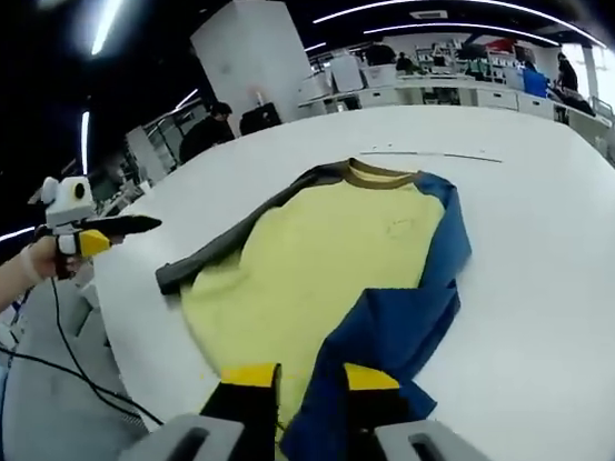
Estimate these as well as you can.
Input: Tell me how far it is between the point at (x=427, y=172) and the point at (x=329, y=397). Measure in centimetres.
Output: 31.4 cm
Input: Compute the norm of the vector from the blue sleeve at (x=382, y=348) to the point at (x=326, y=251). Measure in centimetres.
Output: 13.7 cm
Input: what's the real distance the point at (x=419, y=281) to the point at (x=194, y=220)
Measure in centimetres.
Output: 45.8 cm
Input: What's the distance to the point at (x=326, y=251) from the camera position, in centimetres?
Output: 24.2 cm
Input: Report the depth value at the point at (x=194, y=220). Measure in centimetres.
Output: 46.9 cm
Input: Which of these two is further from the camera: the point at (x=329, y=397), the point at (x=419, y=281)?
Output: The point at (x=419, y=281)
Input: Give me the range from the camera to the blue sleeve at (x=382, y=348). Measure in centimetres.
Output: 11.4 cm
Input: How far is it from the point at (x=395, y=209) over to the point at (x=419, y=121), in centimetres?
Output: 47.9 cm
